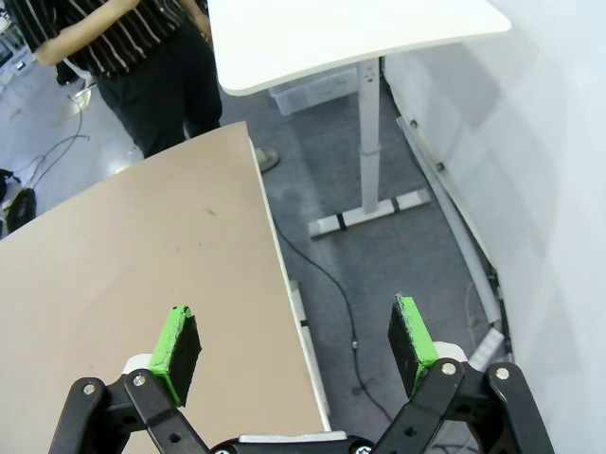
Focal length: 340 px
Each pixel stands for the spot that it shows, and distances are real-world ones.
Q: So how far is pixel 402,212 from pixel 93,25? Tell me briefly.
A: Straight-line distance, pixel 402,212 to pixel 93,25: 121.6 cm.
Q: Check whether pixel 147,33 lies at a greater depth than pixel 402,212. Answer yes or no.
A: no
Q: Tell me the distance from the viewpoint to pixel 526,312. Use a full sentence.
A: Measured from the camera, pixel 526,312 is 92.8 cm away.
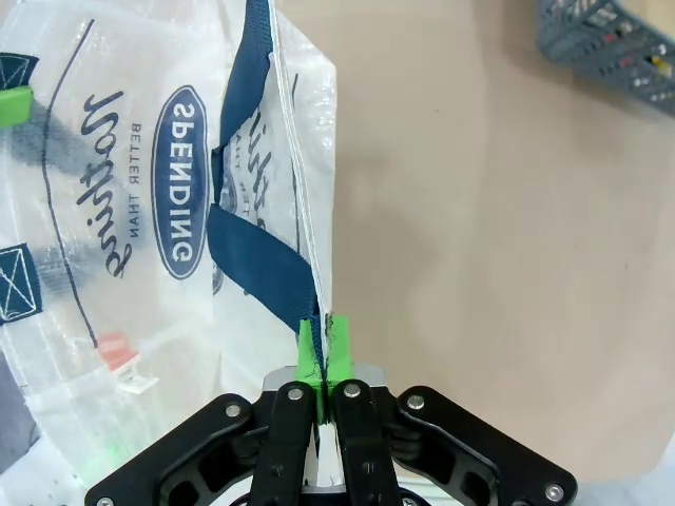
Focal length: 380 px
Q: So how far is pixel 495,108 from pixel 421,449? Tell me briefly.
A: Straight-line distance, pixel 495,108 to pixel 421,449: 34.2 cm.
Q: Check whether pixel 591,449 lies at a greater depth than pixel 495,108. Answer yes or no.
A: yes
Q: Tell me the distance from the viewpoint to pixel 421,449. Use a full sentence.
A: Measured from the camera, pixel 421,449 is 9.5 cm away.
